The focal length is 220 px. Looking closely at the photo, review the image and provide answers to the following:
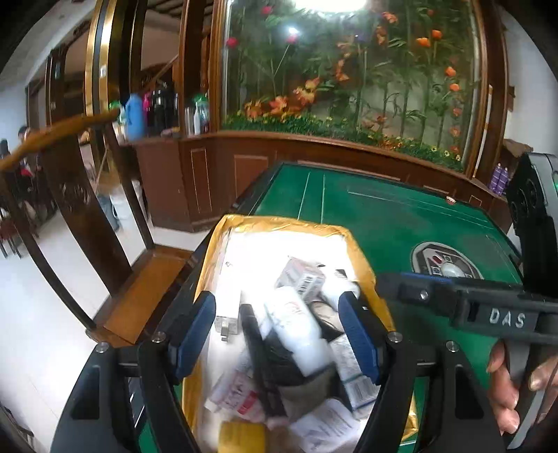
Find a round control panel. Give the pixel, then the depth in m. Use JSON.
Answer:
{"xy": [445, 267], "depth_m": 0.295}

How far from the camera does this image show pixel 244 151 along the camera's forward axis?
1347 mm

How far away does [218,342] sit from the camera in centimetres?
17.5

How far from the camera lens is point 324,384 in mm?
129

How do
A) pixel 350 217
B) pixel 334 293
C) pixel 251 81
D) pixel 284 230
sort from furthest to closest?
pixel 251 81 → pixel 350 217 → pixel 284 230 → pixel 334 293

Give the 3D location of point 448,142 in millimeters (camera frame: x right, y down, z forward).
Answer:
(1125, -607, 980)

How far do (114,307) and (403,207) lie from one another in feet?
2.700

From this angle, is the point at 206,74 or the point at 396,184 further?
the point at 206,74

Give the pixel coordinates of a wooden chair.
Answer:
[70, 195]

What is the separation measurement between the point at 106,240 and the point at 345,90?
4.417 ft

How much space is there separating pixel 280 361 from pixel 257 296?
0.284 ft

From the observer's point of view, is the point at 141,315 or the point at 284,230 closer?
the point at 284,230

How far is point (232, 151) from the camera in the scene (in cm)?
136.5

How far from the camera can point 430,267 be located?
296mm

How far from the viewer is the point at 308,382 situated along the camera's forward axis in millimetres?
132

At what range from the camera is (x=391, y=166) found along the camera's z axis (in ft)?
3.737

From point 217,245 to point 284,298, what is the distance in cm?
11.4

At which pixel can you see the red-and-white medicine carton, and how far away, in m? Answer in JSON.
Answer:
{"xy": [302, 277], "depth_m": 0.205}

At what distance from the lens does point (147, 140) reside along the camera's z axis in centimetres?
135.8

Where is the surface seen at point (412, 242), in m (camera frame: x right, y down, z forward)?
(0.259, 0.014, 0.353)

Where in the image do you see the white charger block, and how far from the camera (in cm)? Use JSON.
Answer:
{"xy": [228, 307], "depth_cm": 20.5}
